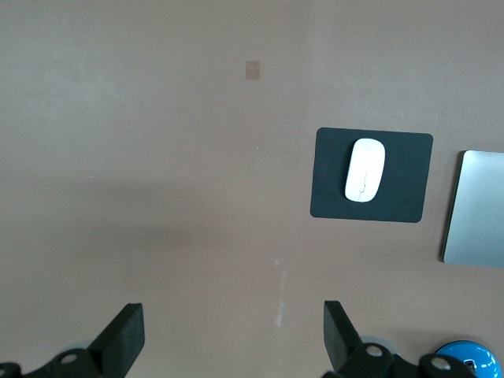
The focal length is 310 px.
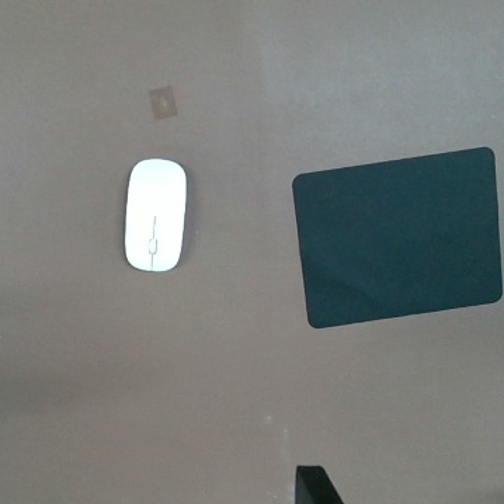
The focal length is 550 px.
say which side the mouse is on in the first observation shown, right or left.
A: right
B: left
A
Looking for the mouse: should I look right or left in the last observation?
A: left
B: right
A
